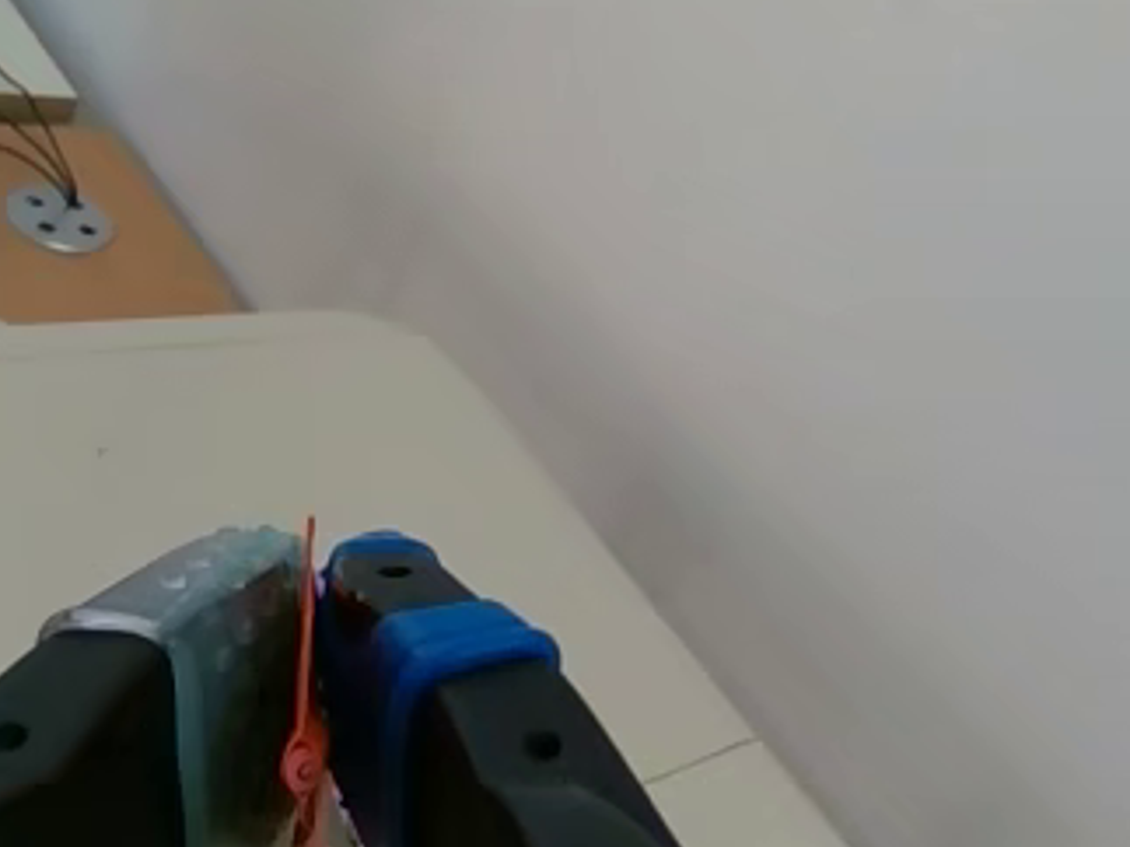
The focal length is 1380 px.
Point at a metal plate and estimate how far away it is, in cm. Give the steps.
Location: (71, 229)
Endpoints: (9, 206), (110, 237)
Size in the image = sqrt((110 - 9)**2 + (237 - 206)**2) = 106 px
Actual size ~ 7.0 cm
Depth = focal length * actual size / size in the image = 1380 * 7.0 / 106 = 91.1 cm
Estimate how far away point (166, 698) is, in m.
0.100
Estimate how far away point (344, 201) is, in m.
0.898
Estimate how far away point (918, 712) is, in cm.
65.6
